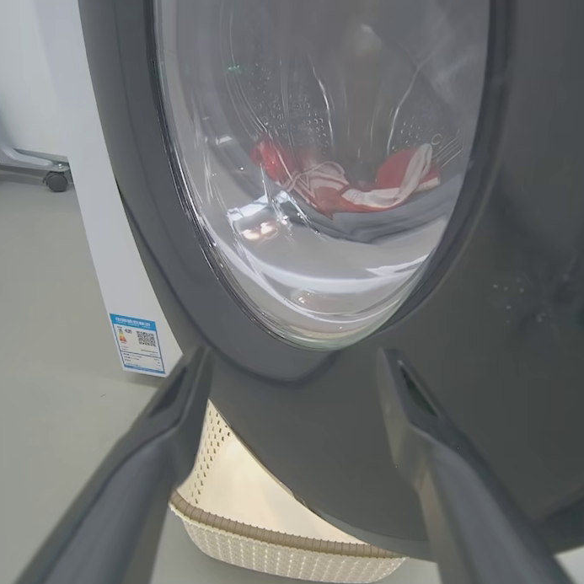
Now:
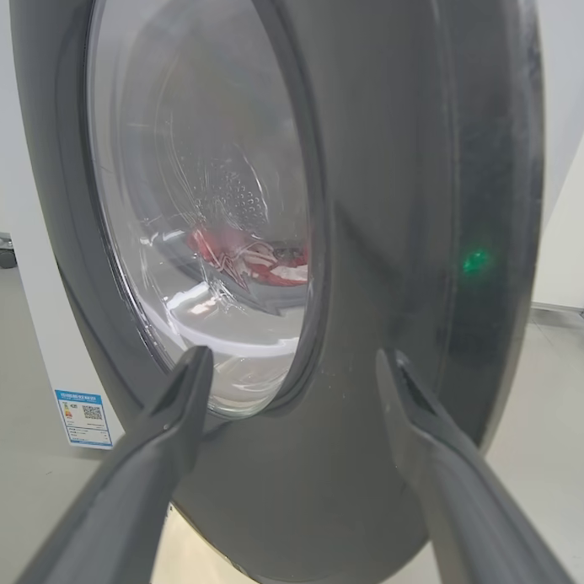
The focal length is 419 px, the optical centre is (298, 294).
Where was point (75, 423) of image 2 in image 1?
[129, 348]
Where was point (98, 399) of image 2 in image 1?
[152, 325]
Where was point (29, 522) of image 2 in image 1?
[85, 440]
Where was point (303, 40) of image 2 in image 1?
out of view
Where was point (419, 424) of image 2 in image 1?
on the gripper
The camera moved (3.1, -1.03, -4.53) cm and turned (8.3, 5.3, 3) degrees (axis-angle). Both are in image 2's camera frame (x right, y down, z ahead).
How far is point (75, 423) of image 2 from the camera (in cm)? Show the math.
In image 1: (129, 348)
Lens distortion: small
Without the rotation = (129, 348) rotated by (-8.3, -5.3, -3) degrees = (81, 426)
Parallax in x = 81 - 75 = 6 px, too small to triangulate
Estimated depth ≈ 58.8 cm
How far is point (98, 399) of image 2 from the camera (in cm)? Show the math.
In image 1: (152, 325)
Lens distortion: small
Without the rotation = (152, 325) rotated by (-8.3, -5.3, -3) degrees = (106, 399)
Parallax in x = 106 - 98 = 8 px, too small to triangulate
Estimated depth ≈ 56.0 cm
